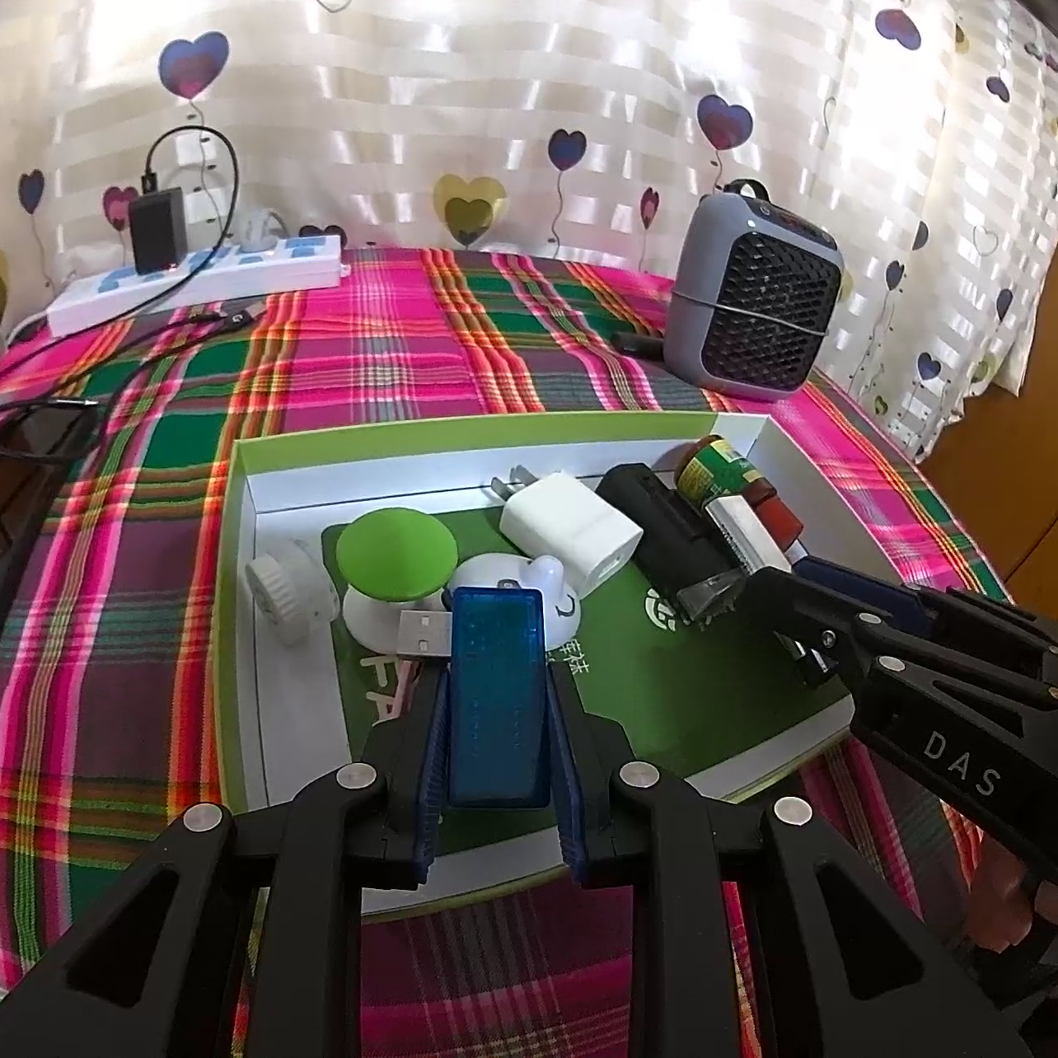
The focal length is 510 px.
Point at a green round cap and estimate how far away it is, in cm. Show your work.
Position in the image: (397, 554)
Opposite edges: (336, 554), (457, 554)
Size in the image = 457 - 336 = 121 px
True size: about 3.3 cm
Depth = focal length * true size / size in the image = 510 * 3.3 / 121 = 13.9 cm
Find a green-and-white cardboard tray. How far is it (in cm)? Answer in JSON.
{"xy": [283, 736], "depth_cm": 12.4}
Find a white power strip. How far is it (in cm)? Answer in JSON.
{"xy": [301, 264], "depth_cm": 31.2}
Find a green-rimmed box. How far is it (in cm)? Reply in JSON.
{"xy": [718, 706], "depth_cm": 15.0}
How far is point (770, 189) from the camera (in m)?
0.38
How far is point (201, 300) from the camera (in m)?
0.30
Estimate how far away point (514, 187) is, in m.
0.39
